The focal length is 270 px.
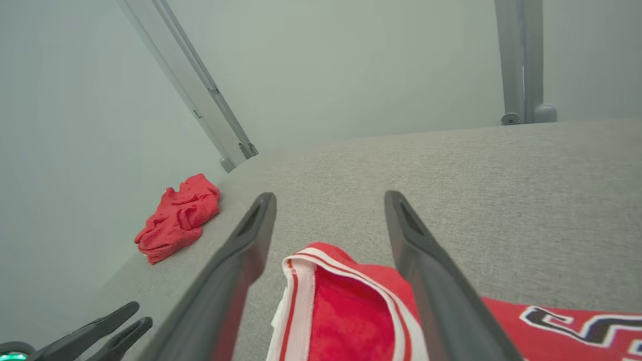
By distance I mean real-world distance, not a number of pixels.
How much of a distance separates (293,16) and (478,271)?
69.7 centimetres

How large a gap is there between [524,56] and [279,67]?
0.60m

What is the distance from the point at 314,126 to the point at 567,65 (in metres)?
0.62

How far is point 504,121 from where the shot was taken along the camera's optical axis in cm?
58.5

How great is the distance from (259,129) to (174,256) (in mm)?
654

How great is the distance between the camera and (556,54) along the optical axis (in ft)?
1.55

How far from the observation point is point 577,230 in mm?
199

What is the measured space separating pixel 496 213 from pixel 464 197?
3.8cm

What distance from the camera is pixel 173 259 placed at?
45.4 centimetres

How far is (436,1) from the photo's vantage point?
0.51m

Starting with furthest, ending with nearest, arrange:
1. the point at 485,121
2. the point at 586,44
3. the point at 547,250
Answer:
the point at 485,121
the point at 586,44
the point at 547,250

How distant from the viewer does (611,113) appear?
481 millimetres

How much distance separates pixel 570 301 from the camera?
0.16 meters

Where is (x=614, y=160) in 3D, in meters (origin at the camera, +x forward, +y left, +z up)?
(0.231, -0.259, 0.018)

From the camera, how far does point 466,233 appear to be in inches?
9.72

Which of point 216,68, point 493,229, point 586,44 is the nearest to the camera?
point 493,229

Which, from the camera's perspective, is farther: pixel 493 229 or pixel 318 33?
pixel 318 33

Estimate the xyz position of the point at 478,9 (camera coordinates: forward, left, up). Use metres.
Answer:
(0.486, -0.288, 0.314)

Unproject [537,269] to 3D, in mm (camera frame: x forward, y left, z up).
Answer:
(189, -152, -63)

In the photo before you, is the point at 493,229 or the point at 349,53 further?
the point at 349,53

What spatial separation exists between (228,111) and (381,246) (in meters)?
0.93

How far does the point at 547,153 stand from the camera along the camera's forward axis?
27.9 centimetres

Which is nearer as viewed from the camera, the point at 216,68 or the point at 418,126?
the point at 418,126
